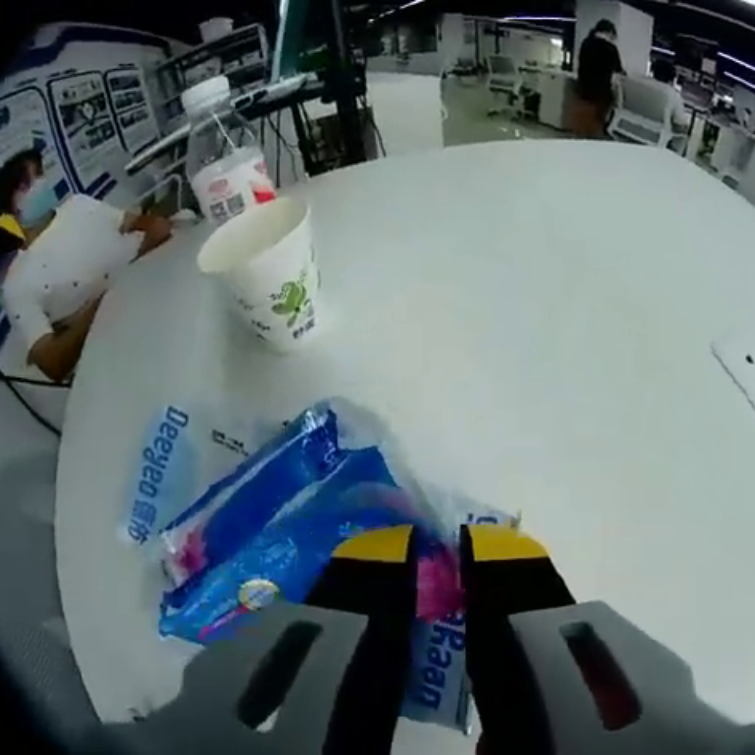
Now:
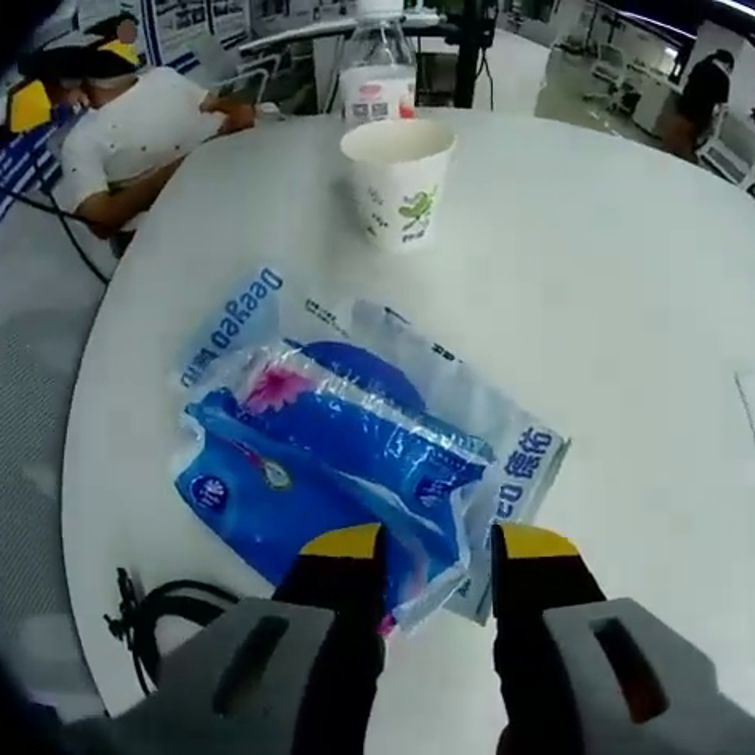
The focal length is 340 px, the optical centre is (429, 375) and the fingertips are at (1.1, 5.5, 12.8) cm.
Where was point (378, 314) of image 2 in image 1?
[278, 430]
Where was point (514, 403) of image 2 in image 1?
[448, 494]
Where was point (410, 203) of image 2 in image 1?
[280, 299]
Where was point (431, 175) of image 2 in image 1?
[294, 259]
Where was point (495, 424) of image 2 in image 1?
[430, 516]
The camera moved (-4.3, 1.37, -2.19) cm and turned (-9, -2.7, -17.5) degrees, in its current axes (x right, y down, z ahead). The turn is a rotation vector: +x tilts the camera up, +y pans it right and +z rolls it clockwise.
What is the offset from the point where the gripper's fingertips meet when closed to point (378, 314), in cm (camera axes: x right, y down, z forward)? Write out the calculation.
Same point in image 1: (278, 430)
Lens distortion: too large to triangulate
Estimated depth ≈ 19.1 cm
Right of the camera = (x - centre x) × depth / focal length = (378 - 429) × 19.1 / 340 = -2.9 cm
Down from the camera = (y - centre y) × depth / focal length = (314 - 375) × 19.1 / 340 = -3.4 cm
From the fingertips = (right, down, depth) - fingertips = (-2.9, -3.4, 19.1) - (1.1, 5.5, 12.8) = (-4.0, -8.9, 6.3) cm
If I closed now, would that point be between the fingertips? no
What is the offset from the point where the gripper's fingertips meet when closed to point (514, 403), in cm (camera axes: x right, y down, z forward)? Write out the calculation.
Same point in image 1: (448, 494)
Lens distortion: small
With the camera's turn undone = (448, 494) rotated by (9, 2.7, 17.5) degrees = (435, 440)
Disparity in x = 435 - 514 = -79 px
Pixels from centre = 435 - 429 = 6 px
Depth = (focal length × move right - pixels from centre × move ahead) / disparity = (340 × (-4.3) - 6 × (-2.19)) / (-79) = (-1462 - (-13.14)) / (-79) = -1448.86 / (-79) = 18.3 cm
Right of the camera = (x - centre x) × depth / focal length = (514 - 429) × 18.3 / 340 = 4.6 cm
Down from the camera = (y - centre y) × depth / focal length = (403 - 375) × 18.3 / 340 = 1.5 cm
From the fingertips = (right, down, depth) - fingertips = (4.6, 1.5, 18.3) - (1.1, 5.5, 12.8) = (3.5, -4.0, 5.5) cm
If I closed now, would that point be between the fingertips? no
